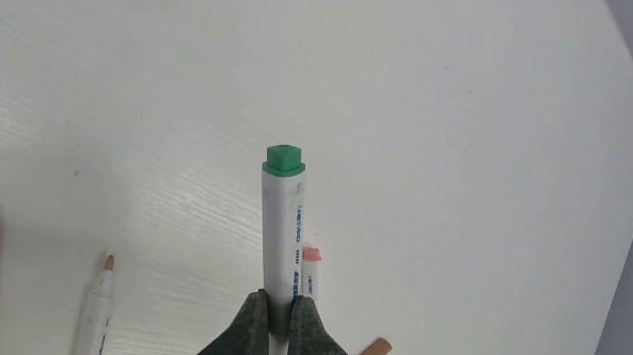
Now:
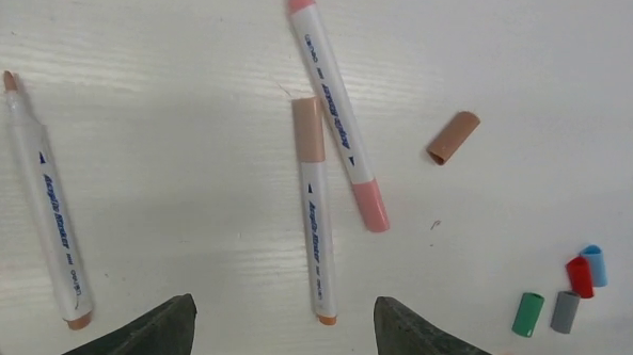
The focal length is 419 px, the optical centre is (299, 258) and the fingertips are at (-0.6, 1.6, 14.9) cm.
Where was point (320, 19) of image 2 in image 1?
[321, 269]
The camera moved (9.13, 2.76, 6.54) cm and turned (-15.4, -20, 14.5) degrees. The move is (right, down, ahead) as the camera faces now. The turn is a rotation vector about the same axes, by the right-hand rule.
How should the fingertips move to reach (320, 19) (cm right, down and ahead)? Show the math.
In image 1: (321, 269)
Lens distortion: small
Without the rotation = (321, 269) rotated by (15.4, 20, -14.5) degrees = (466, 123)
Disparity in x = 466 − 320 = 146 px
Pixels from centre = 466 − 299 = 167 px
Depth = (focal length × move right − pixels from centre × move ahead) / disparity = (419 × 9.13 − 167 × 6.54) / 146 = (3825.47 − 1092.18) / 146 = 2733.29 / 146 = 18.7 cm
Right of the camera ≈ 0.9 cm
Down from the camera ≈ -10.8 cm
Offset = (right, down, depth) − fingertips = (0.9, -10.8, 18.7) − (-0.6, 1.6, 14.9) = (1.5, -12.4, 3.8) cm
If I closed now, would that point be between the fingertips? no
